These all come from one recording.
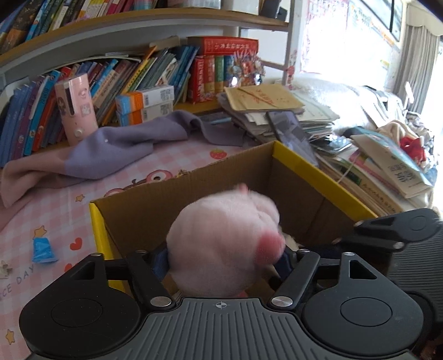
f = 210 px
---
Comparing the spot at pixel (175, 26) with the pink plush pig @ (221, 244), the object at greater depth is the spot at pixel (175, 26).
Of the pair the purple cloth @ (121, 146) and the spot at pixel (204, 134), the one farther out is the spot at pixel (204, 134).
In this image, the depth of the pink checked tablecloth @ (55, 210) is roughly 30.2 cm.
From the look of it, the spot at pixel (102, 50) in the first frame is 43.9 cm from the camera.
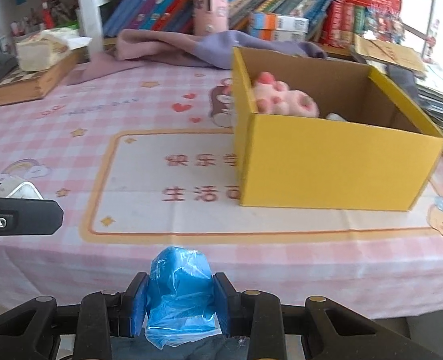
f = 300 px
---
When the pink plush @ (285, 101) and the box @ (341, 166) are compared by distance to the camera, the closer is the box.
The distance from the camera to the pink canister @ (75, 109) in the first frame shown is 33.7 cm.
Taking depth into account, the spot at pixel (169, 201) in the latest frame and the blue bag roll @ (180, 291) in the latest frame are 22.2 cm apart.
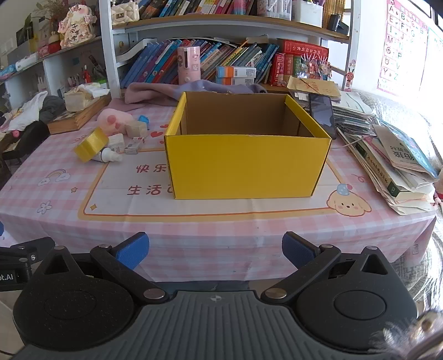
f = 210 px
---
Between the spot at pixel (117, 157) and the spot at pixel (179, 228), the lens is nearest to the spot at pixel (179, 228).
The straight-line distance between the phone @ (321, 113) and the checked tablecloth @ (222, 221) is 45.0 cm.
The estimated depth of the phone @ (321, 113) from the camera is 51.9 cm.
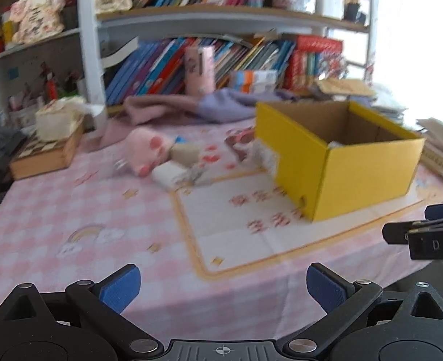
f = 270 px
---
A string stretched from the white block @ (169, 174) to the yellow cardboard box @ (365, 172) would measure 31.2 cm.
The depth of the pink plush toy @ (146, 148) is 46.3 cm.
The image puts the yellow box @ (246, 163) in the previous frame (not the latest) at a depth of 29.4 cm.
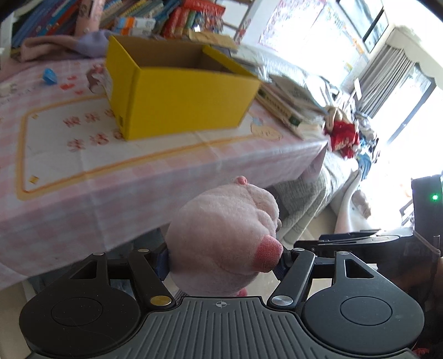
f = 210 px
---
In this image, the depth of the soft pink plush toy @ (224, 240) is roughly 10.3 cm.
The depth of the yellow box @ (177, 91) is 26.2 cm.
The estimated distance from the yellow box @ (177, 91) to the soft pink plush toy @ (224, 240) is 23.8 cm.
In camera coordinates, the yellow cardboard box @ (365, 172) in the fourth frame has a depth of 35.7 cm.
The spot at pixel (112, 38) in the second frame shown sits 74.8 cm from the camera.
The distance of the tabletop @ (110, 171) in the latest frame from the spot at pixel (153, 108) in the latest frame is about 10.4 cm.
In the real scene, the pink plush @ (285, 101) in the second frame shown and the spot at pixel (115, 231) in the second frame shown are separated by 29.0 cm, point to point.
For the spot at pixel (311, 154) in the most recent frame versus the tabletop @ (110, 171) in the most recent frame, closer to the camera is the tabletop @ (110, 171) in the most recent frame.
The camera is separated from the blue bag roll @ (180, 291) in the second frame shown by 12.3 cm.
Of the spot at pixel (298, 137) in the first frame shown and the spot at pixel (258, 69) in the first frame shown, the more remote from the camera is the spot at pixel (258, 69) in the first frame shown.
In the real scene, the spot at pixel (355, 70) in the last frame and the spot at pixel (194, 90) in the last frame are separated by 319.3 cm, point to point.
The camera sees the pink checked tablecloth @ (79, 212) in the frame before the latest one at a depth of 40.2 cm.
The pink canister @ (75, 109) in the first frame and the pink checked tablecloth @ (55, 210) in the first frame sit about 21.5 cm from each other.
